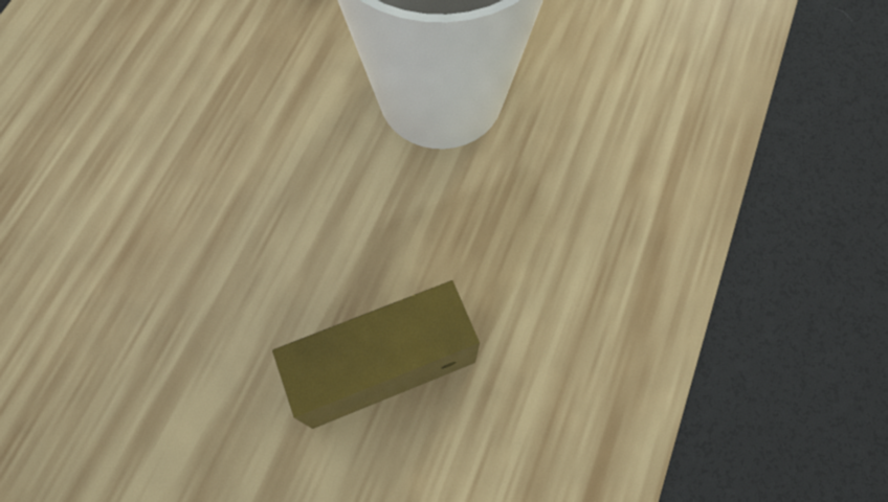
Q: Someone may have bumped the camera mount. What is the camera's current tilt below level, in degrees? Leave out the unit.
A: 70
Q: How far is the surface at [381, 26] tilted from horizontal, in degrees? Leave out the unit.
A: 83
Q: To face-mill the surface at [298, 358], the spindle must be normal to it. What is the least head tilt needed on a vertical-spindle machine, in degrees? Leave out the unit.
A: 0
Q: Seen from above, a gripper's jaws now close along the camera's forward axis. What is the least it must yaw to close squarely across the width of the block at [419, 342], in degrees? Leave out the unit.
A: 22
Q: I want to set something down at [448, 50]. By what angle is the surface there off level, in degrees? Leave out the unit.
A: 83
